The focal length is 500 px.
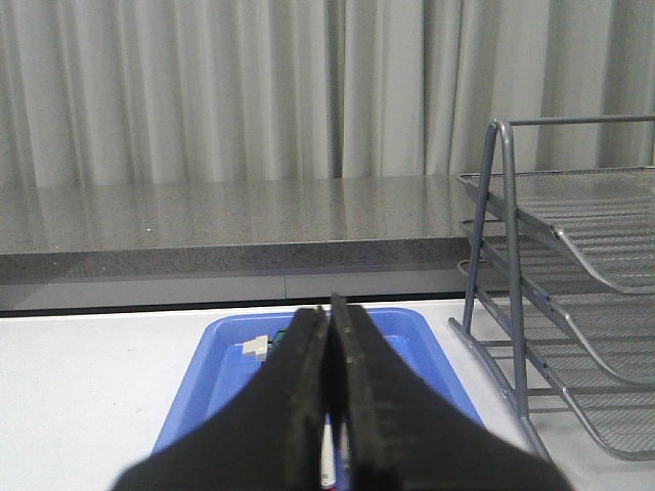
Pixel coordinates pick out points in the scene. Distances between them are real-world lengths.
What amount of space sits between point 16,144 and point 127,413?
1.042 meters

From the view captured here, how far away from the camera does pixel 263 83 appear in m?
1.195

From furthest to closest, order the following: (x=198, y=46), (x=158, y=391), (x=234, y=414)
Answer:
(x=198, y=46)
(x=158, y=391)
(x=234, y=414)

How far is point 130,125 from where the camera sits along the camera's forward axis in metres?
1.265

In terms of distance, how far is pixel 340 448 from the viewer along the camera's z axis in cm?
10.2

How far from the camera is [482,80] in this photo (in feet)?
4.105

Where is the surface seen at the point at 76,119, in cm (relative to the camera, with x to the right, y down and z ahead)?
(-62.2, -25.6, 124.8)

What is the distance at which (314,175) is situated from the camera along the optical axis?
49.95 inches

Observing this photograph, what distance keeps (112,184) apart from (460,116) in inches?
34.77

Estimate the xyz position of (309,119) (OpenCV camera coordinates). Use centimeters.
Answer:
(-4.6, -25.6, 123.6)

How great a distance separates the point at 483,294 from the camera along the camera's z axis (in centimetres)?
56.1

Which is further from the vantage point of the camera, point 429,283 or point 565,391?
point 429,283

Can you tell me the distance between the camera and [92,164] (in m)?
1.249

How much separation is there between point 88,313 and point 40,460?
12.88 inches

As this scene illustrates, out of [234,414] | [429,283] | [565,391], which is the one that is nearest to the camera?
[234,414]

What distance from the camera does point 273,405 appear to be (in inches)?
2.91

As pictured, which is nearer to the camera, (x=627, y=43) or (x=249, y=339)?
(x=249, y=339)

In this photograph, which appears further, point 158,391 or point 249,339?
point 249,339

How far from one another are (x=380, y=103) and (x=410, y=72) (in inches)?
4.03

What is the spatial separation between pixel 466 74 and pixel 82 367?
102.3cm

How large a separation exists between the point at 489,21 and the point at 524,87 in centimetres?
18.0

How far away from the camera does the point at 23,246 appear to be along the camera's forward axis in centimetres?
74.6

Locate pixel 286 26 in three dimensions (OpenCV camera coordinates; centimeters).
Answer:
(-10.0, -46.3, 118.6)
